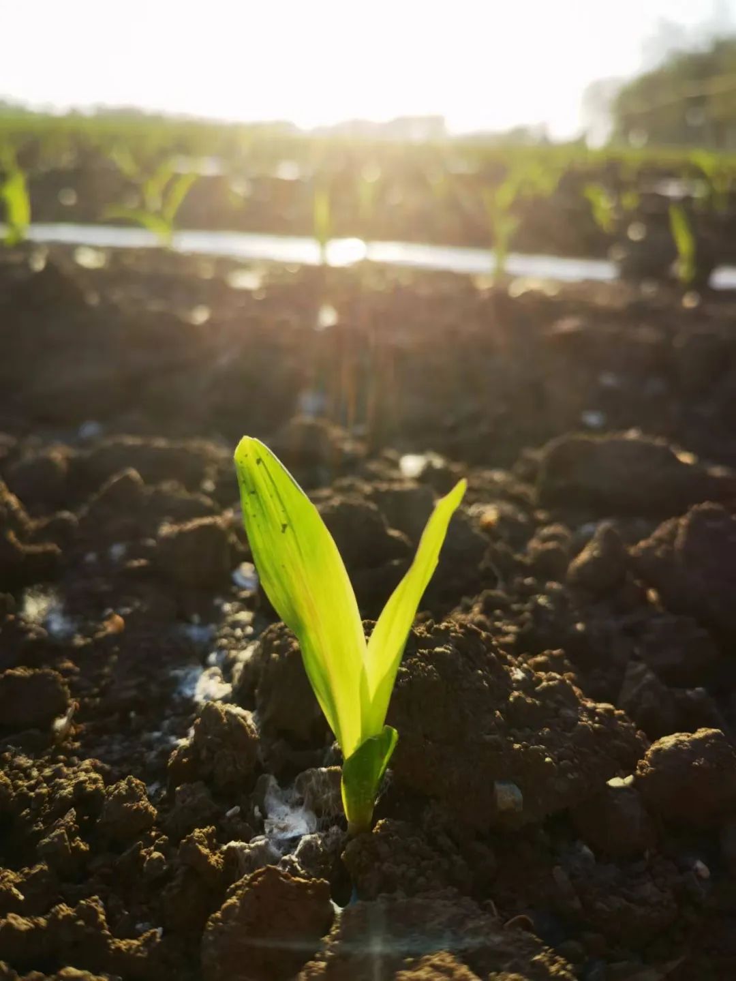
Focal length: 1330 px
Along its longest axis, how long is the young green sprout near <335, 613>?
0.075 metres
I want to know how far the young green sprout near <335, 613> is from the camera.
0.246 metres
